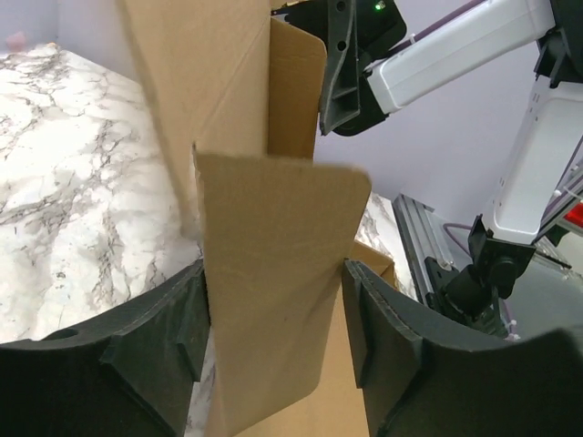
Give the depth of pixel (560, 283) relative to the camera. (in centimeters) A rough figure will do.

About 84 cm from the camera.

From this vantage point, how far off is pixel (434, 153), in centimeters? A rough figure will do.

I'd estimate 74 cm.

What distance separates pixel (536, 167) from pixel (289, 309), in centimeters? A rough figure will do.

About 40 cm, straight-line.

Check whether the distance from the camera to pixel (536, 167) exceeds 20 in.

no

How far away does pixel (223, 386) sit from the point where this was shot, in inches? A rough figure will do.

That's 6 in.

